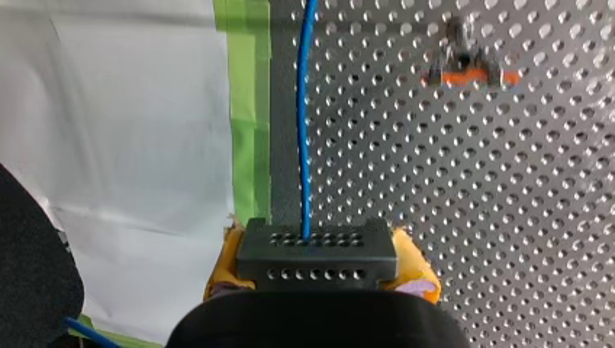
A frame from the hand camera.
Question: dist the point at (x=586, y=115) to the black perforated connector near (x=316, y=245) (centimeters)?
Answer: 31.3 cm

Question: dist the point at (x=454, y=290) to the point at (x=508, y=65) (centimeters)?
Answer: 22.2 cm

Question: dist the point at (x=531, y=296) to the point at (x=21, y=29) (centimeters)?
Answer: 57.7 cm

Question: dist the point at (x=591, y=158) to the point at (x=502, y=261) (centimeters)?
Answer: 11.9 cm

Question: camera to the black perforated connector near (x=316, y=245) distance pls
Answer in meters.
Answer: 0.116 m

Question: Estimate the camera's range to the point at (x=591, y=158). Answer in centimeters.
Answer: 34.8 cm

